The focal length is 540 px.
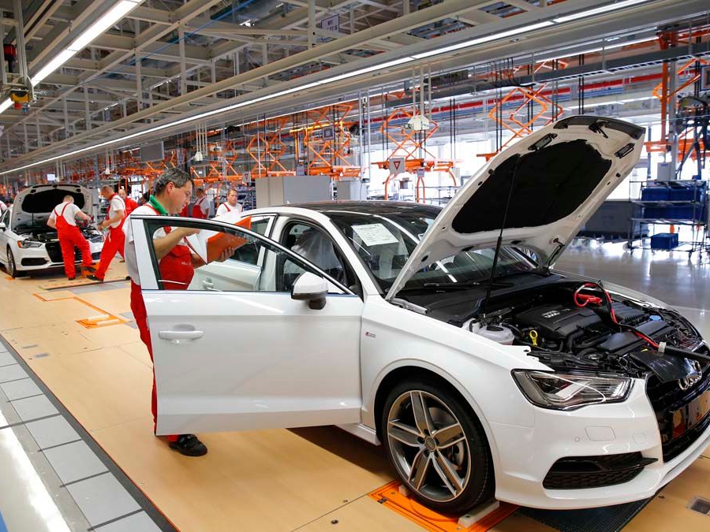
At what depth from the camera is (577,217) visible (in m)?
3.40

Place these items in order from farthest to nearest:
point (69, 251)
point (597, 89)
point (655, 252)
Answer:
point (597, 89)
point (655, 252)
point (69, 251)

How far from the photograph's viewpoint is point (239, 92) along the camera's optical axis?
42.2 ft

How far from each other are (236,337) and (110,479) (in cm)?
108

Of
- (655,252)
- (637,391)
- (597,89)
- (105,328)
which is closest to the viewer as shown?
(637,391)

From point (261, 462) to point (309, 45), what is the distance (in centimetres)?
472

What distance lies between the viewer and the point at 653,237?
1156cm

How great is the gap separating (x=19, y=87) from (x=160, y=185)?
539 centimetres

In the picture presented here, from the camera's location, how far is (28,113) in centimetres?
1452

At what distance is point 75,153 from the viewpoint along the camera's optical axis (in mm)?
17874

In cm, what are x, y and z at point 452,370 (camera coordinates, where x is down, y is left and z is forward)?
(44, -41, 227)

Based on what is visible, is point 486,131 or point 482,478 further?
point 486,131

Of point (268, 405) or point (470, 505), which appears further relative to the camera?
point (268, 405)

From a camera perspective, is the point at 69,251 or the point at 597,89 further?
the point at 597,89

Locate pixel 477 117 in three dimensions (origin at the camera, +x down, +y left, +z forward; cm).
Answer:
(-472, -390, 1721)

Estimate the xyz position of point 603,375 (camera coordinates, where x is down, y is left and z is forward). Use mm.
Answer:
(445, -1008, 2189)

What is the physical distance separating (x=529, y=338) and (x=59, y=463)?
2.68 meters

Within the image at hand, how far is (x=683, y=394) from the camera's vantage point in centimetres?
235

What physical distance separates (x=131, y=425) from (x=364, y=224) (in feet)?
6.74

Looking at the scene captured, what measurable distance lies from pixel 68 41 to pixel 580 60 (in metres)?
8.87

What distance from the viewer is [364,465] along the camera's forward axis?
296 centimetres

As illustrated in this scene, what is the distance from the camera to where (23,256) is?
30.9 feet

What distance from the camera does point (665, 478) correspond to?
2149 mm
